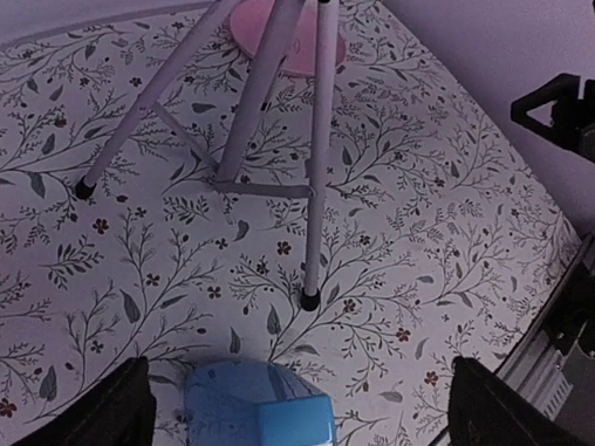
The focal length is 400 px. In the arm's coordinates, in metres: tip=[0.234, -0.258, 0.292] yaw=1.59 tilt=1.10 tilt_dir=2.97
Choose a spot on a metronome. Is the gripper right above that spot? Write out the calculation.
Metronome: pixel (260, 423)
Spot straight below the gripper: (199, 410)
Error right in the picture ≈ 0.013 m
Error up in the picture ≈ -0.010 m
Picture right, in the arm's axes = (cos(yaw), sin(yaw)) = (cos(1.59), sin(1.59)) = (-0.019, 1.000)
Picture up, in the arm's axes = (-sin(yaw), cos(yaw)) = (-1.000, -0.019)
Move = error right × picture right + error up × picture up = 0.013 × (-0.019, 1.000) + (-0.010) × (-1.000, -0.019) = (0.010, 0.013) m
New position = tip + move = (0.234, -0.258) + (0.010, 0.013) = (0.244, -0.245) m
Length of the move = √(0.010² + 0.013²) = 0.016 m
Lined up (within 0.02 m)? 0.016 < 0.02, so yes
